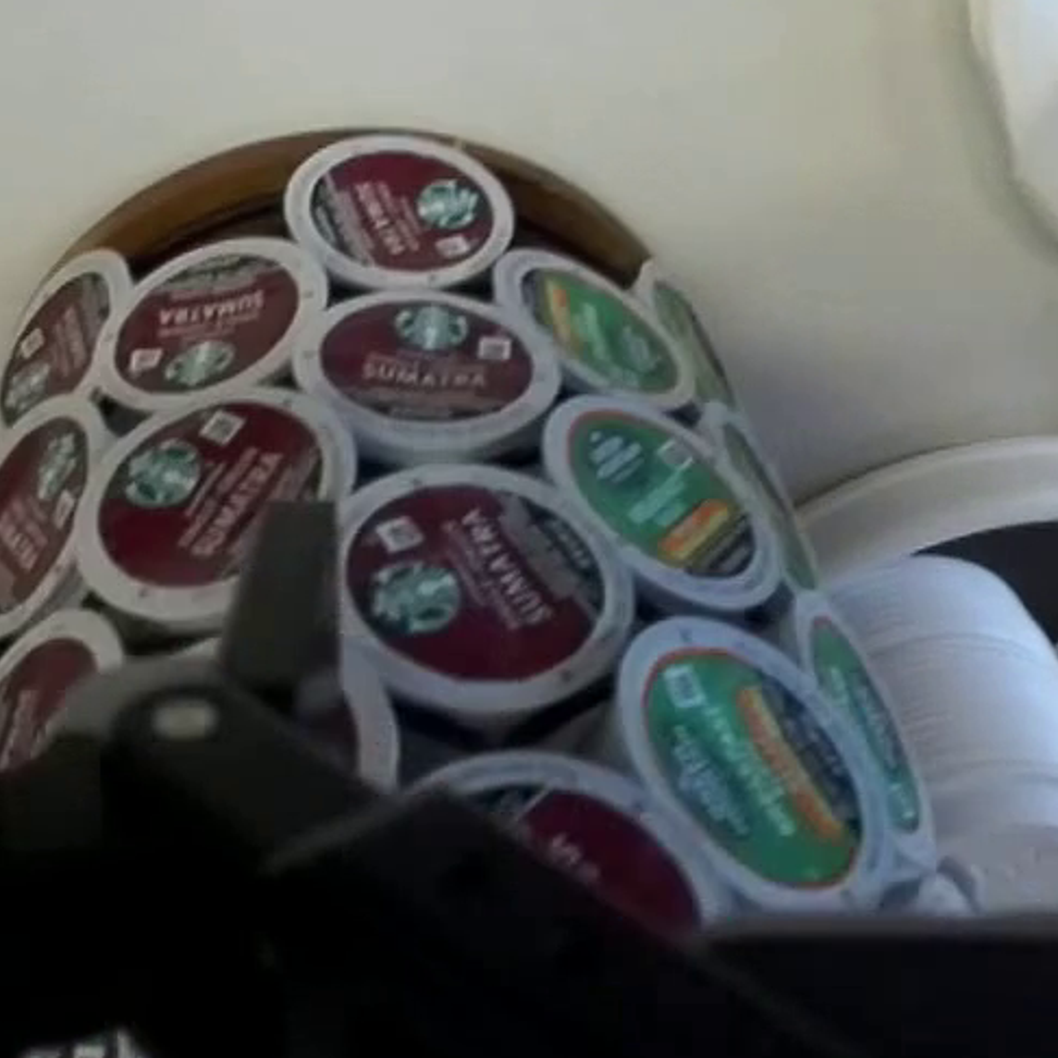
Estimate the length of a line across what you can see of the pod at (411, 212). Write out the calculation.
Physical size ≈ 5.1 cm
Edge pixels: (286, 212), (514, 212)
Size in pixels = 514 − 286 = 228 px
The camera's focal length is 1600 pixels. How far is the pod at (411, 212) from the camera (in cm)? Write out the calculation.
Distance = focal length × physical size / size in pixels = 1600 × 5.1 / 228 = 35.8 cm
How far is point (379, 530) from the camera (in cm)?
25.6
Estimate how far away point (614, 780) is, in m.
0.22
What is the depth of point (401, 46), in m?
0.39
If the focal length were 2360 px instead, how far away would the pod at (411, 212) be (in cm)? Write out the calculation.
Distance = focal length × physical size / size in pixels = 2360 × 5.1 / 228 = 52.8 cm
